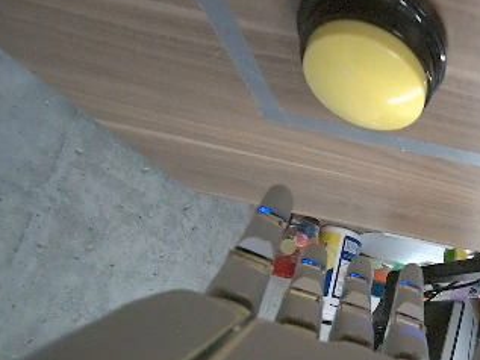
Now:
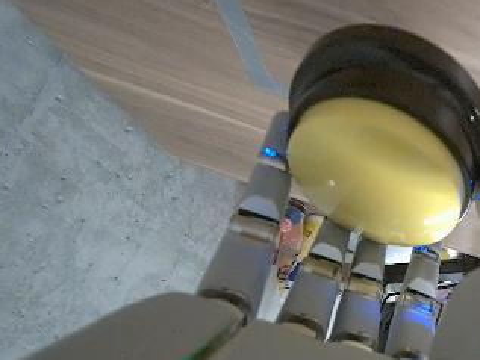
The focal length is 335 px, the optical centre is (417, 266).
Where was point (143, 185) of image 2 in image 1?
[163, 221]
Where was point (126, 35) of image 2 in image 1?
[137, 86]
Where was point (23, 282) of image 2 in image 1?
[65, 331]
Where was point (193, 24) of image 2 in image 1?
[202, 71]
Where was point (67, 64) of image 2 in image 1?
[82, 117]
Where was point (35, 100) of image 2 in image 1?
[57, 157]
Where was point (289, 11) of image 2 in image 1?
[299, 50]
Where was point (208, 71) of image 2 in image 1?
[219, 111]
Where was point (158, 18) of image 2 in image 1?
[167, 69]
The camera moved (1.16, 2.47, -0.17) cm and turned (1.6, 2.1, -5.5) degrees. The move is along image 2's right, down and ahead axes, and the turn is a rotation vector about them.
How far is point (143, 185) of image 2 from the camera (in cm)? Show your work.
Same point in image 1: (163, 221)
Lens distortion: small, but non-square pixels can throw off triangulation
Depth ≈ 49.3 cm
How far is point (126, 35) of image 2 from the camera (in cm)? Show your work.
Same point in image 1: (137, 86)
Lens distortion: small, but non-square pixels can throw off triangulation
Depth ≈ 29.1 cm
